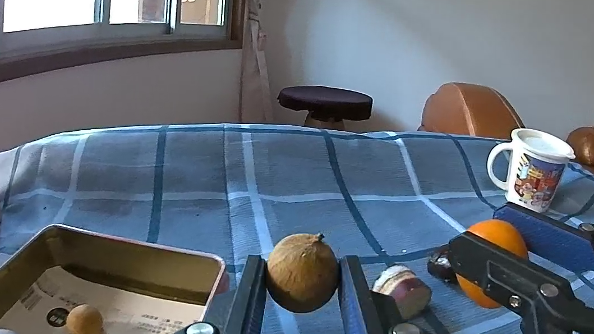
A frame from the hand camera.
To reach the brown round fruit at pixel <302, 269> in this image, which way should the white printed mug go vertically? down
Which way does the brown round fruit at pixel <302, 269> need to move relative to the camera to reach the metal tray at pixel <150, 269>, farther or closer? farther
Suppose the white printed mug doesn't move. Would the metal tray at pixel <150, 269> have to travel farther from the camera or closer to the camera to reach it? farther
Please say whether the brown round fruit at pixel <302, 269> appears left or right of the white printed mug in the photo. left
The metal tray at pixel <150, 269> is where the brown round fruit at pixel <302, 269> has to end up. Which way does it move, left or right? left
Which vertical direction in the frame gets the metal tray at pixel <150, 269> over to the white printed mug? up
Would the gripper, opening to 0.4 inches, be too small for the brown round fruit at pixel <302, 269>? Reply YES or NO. YES
